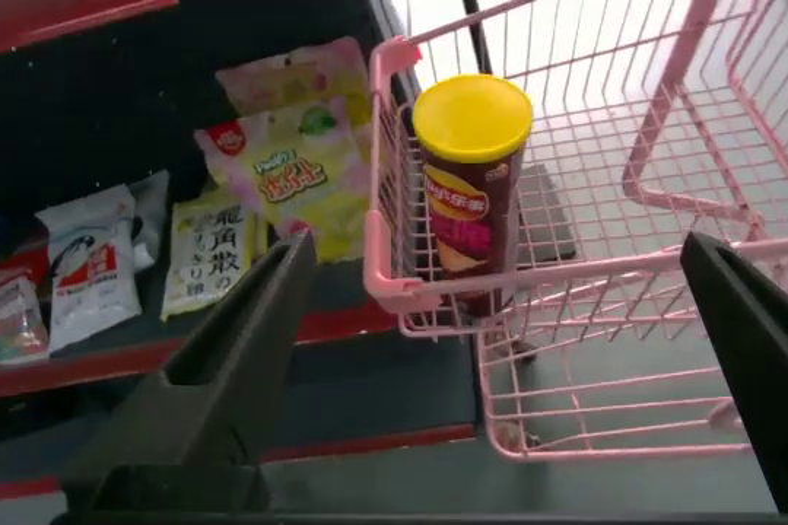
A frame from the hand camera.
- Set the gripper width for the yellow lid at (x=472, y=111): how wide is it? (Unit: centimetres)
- 6.6 centimetres
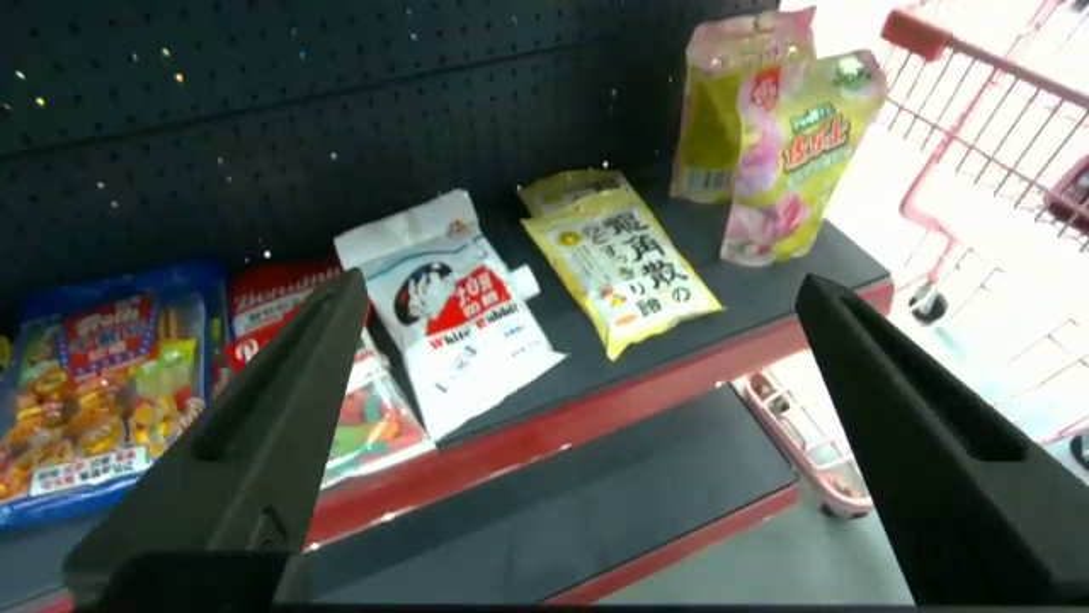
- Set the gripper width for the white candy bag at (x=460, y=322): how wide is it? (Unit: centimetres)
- 12.3 centimetres
